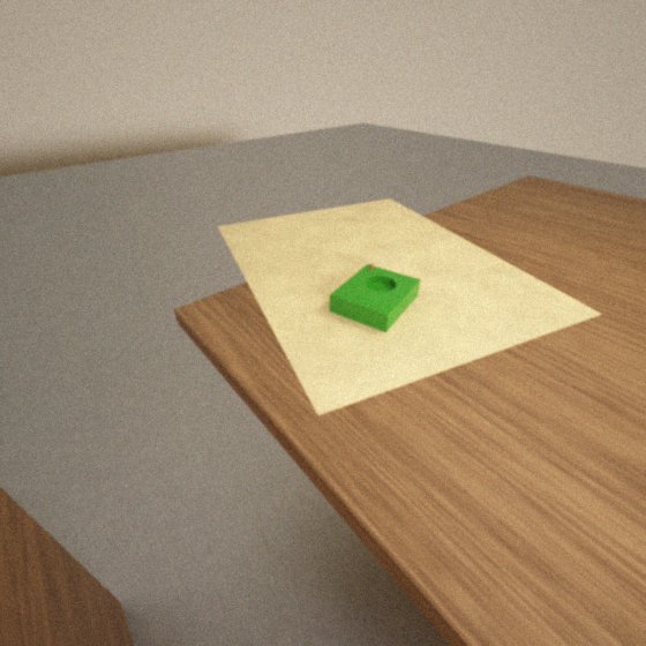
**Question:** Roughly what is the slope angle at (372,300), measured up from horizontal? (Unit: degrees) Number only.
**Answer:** 0

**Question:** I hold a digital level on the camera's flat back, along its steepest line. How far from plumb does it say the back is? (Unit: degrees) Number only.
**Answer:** 37

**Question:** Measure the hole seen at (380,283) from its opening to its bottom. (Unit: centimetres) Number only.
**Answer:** 1.1

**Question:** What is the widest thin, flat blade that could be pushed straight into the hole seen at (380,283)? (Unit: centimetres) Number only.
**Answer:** 4.4

